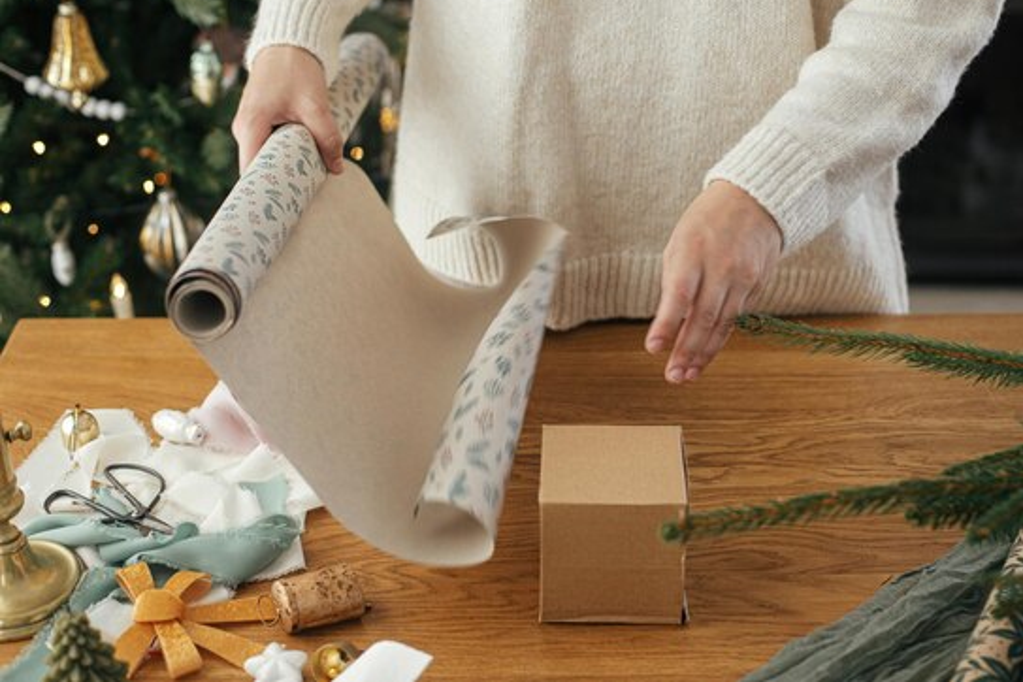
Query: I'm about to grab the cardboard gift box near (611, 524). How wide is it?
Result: Approximately 0.09 m.
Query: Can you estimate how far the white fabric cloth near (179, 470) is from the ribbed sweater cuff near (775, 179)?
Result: Approximately 0.47 m.
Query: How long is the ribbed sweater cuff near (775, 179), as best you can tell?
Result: Approximately 0.08 m.
